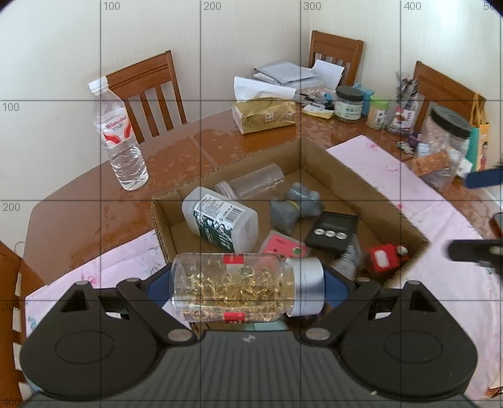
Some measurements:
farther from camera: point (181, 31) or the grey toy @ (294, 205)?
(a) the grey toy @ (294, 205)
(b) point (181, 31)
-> b
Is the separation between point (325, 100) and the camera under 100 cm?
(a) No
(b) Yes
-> b
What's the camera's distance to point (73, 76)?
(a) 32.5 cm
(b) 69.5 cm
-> b
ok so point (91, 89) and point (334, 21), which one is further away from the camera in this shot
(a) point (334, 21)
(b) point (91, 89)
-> a
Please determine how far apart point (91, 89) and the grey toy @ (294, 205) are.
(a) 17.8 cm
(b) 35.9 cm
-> b
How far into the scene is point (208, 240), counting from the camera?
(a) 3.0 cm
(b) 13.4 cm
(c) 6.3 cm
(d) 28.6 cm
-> d
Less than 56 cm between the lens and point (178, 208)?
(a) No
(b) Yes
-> b
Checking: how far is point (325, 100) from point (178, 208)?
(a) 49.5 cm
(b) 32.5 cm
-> a
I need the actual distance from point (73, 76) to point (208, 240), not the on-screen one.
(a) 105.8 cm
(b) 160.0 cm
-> a
